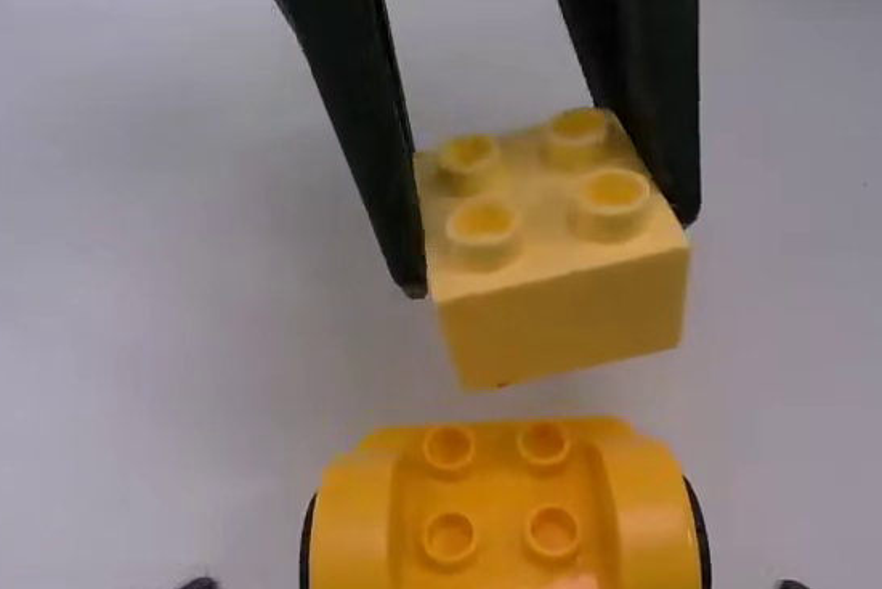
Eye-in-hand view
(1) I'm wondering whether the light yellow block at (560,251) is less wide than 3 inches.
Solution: Yes
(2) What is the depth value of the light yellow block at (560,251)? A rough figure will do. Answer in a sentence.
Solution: Seen from the camera, the light yellow block at (560,251) lies at a depth of 8 centimeters.
